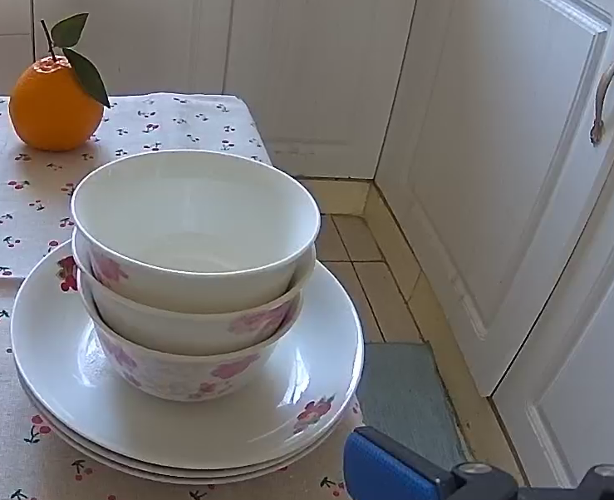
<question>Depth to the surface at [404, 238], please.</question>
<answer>132.4 centimeters.</answer>
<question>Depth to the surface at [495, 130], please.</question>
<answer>98.0 centimeters.</answer>
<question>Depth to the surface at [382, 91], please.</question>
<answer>132.5 centimeters.</answer>
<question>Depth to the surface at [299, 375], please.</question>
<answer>31.8 centimeters.</answer>
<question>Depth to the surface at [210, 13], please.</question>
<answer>112.3 centimeters.</answer>
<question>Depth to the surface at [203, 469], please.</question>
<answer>24.7 centimeters.</answer>
